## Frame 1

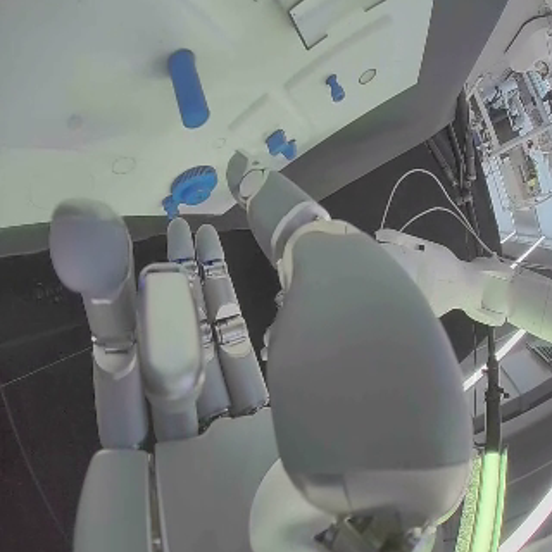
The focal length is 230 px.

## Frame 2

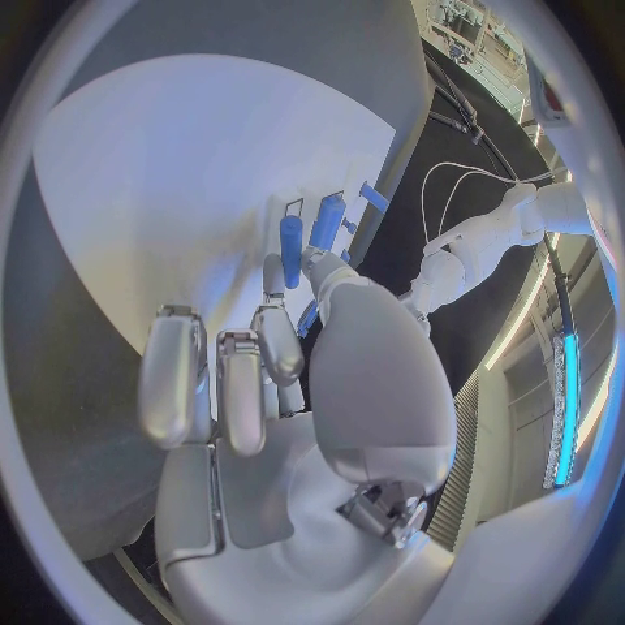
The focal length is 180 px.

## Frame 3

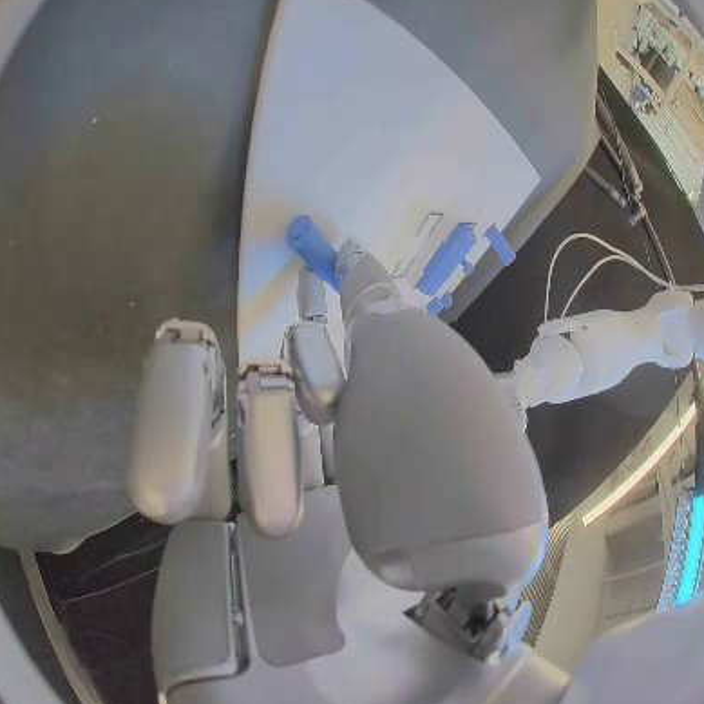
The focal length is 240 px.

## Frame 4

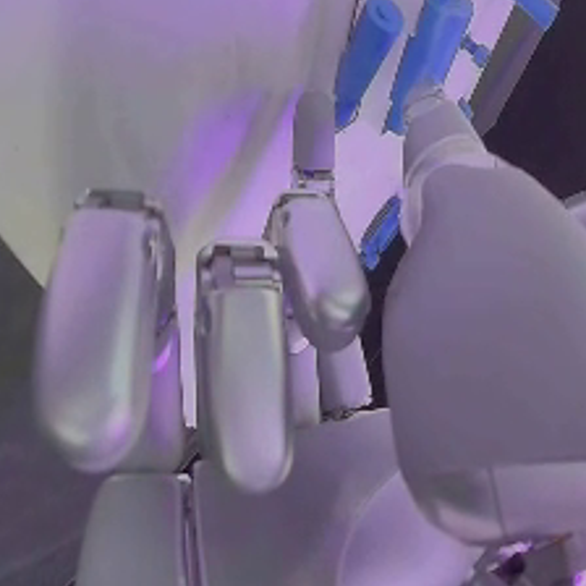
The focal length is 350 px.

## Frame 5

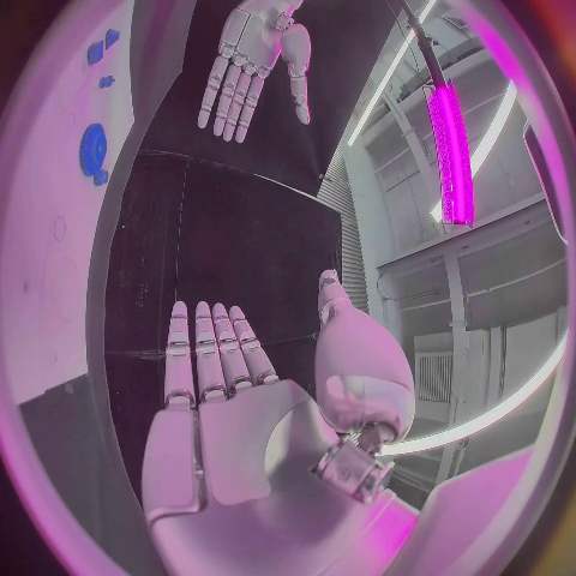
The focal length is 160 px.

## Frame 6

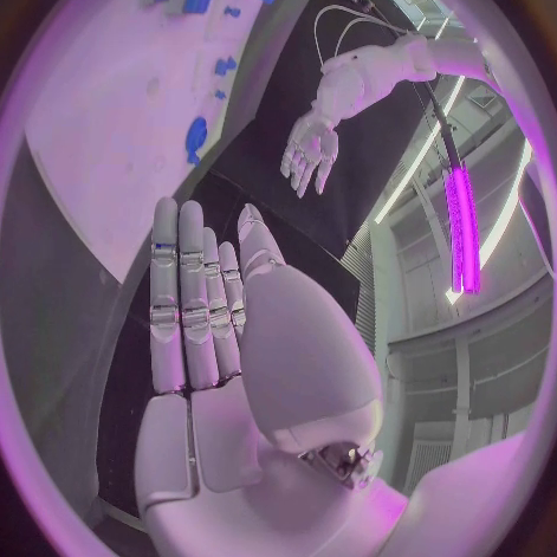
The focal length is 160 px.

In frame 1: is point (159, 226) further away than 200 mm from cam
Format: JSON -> {"estimate": true}
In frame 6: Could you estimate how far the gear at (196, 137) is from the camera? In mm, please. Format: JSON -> {"estimate_mm": 223}
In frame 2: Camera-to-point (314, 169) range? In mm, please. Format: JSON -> {"estimate_mm": 124}
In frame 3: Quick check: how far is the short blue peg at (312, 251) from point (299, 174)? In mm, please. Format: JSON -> {"estimate_mm": 29}
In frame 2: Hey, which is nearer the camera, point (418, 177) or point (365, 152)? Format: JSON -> {"estimate": "point (365, 152)"}
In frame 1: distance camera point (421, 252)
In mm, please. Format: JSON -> {"estimate_mm": 328}
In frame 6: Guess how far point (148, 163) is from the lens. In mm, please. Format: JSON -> {"estimate_mm": 149}
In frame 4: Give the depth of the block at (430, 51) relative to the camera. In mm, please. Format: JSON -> {"estimate_mm": 120}
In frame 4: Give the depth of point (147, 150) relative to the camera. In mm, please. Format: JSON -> {"estimate_mm": 95}
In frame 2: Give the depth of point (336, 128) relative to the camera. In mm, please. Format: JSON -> {"estimate_mm": 112}
